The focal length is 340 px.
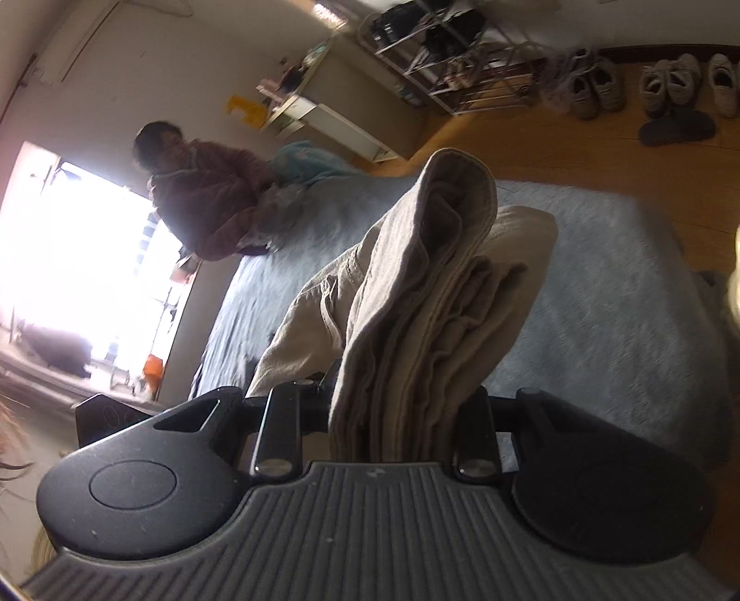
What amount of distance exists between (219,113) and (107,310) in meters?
1.79

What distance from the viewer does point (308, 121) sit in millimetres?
1559

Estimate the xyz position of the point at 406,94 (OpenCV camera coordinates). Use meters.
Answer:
(0.143, -0.961, 1.502)

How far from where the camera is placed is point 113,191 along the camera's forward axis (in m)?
2.04

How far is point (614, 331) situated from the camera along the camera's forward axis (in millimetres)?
225

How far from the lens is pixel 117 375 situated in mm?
2065

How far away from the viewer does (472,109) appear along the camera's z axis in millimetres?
1284

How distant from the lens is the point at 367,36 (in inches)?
44.39

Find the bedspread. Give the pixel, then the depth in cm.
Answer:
[615,296], 23.6 cm

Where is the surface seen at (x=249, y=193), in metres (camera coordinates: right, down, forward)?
(-0.449, -0.336, 1.120)

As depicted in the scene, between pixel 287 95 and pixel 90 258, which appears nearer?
pixel 287 95

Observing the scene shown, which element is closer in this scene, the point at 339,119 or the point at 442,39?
the point at 442,39

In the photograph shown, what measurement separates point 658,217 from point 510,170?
0.91 metres

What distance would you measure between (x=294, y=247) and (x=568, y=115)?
980mm

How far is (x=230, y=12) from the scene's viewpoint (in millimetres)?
1560

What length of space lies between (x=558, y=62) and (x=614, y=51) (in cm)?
22.6

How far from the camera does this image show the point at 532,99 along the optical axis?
1.05 metres

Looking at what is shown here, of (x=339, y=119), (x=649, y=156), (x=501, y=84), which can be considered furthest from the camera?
(x=339, y=119)
